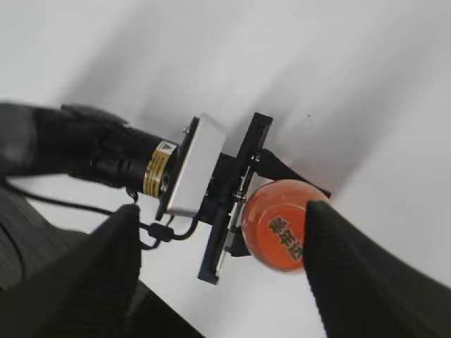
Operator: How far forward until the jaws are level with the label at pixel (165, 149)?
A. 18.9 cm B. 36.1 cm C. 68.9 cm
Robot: A.
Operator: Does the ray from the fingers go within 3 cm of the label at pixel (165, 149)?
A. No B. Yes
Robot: A.
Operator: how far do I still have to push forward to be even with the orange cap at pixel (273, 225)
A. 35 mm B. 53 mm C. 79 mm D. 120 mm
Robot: A.
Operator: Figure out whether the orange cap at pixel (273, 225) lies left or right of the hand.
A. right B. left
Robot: A.
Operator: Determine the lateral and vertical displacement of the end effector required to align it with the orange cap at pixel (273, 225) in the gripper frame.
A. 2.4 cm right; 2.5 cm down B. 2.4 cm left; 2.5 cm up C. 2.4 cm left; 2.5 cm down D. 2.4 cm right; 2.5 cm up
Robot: A.
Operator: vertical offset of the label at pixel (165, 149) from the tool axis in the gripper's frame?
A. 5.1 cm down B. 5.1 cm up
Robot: A.
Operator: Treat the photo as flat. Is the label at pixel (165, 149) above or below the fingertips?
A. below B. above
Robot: B.
